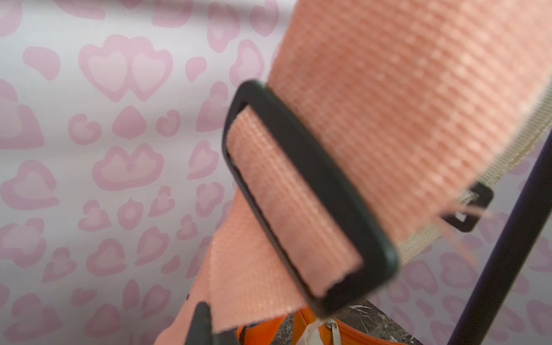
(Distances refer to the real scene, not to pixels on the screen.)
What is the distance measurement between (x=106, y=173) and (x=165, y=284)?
234mm

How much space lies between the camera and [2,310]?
323 mm

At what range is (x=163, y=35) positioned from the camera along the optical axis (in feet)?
1.163

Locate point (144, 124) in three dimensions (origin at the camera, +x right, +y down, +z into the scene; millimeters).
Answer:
(-184, -62, 378)

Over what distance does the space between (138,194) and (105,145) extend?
0.089m

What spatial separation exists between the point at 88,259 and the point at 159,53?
29.2 centimetres

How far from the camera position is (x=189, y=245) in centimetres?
51.1

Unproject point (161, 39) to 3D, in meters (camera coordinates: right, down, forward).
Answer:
(-0.151, -0.164, 0.354)

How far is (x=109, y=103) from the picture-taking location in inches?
13.18

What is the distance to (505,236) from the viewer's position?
0.325m

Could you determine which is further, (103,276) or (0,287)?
(103,276)

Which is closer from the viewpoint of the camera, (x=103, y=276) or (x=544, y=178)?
(x=544, y=178)

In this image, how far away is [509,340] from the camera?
703 mm

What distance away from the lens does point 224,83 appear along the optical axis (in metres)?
0.448

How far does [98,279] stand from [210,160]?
24.3 centimetres

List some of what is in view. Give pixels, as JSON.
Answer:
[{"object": "peach strap", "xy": [255, 274]}, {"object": "black buckle", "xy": [308, 196]}]

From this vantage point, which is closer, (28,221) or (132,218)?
(28,221)

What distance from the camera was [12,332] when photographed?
341mm
